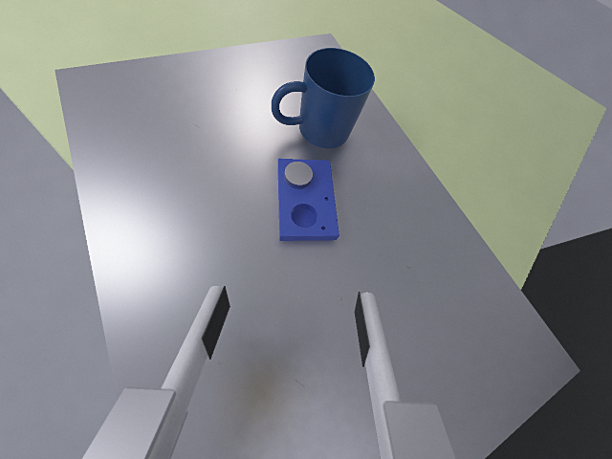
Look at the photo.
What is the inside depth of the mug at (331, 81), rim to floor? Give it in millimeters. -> 75
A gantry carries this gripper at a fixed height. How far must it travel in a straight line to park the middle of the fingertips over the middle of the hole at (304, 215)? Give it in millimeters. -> 101
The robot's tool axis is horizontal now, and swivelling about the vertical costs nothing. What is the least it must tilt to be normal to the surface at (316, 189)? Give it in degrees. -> 90
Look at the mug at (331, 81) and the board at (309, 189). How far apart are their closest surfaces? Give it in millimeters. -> 30
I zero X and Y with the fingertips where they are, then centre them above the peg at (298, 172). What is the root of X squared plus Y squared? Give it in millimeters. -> 149
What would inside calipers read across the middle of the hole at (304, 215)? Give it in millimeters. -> 29
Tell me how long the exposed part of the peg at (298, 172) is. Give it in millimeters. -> 9
